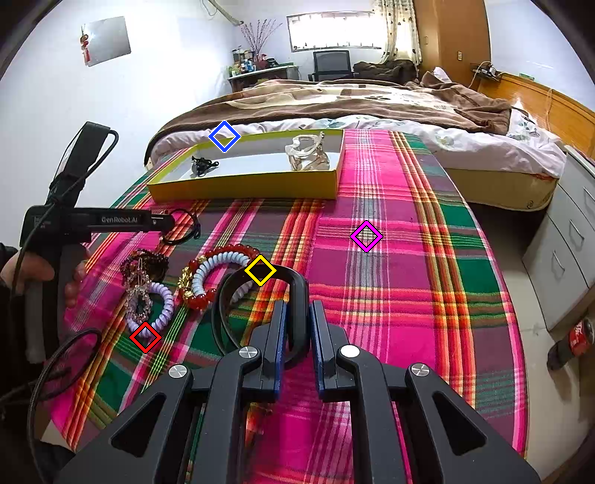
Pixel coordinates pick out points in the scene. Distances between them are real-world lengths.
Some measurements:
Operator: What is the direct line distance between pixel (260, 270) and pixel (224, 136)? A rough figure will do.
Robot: 74 centimeters
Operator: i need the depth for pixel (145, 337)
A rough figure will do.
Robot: 14 centimeters
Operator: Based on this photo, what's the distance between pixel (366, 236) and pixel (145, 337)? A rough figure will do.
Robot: 20 centimeters
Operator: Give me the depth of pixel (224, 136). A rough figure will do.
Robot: 71 centimeters
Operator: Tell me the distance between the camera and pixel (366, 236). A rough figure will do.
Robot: 19 centimeters
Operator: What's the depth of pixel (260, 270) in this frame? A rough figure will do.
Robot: 14 centimeters
